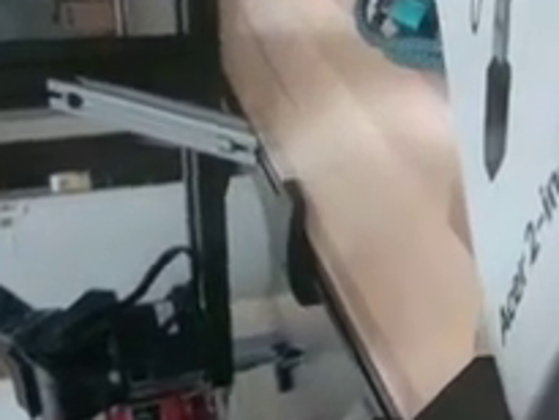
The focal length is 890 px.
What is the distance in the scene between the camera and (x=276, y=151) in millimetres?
475

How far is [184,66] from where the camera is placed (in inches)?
23.93

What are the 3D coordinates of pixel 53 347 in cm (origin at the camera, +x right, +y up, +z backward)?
(-15.8, -10.1, -69.3)

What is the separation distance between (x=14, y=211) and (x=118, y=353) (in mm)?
3681

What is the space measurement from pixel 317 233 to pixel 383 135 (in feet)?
0.371

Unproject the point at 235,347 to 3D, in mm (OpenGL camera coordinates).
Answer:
(-31, -110, -727)

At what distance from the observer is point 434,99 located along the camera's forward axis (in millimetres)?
255

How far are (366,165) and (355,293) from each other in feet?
0.200

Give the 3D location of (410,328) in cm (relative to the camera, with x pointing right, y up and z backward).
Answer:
(4.4, -4.0, -29.7)

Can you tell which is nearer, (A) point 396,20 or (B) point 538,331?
(B) point 538,331

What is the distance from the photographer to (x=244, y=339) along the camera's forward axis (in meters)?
0.675

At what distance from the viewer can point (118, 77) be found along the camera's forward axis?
603mm

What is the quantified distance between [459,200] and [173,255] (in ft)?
1.680

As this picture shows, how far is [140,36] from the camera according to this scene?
606 millimetres

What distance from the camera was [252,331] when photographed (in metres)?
0.630

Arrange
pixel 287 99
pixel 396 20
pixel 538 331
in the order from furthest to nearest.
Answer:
1. pixel 287 99
2. pixel 396 20
3. pixel 538 331

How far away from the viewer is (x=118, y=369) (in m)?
0.715

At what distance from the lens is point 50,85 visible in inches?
23.36

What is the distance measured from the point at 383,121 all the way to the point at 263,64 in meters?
0.188

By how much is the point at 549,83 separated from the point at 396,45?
0.152 metres

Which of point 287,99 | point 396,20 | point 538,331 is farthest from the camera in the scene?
point 287,99
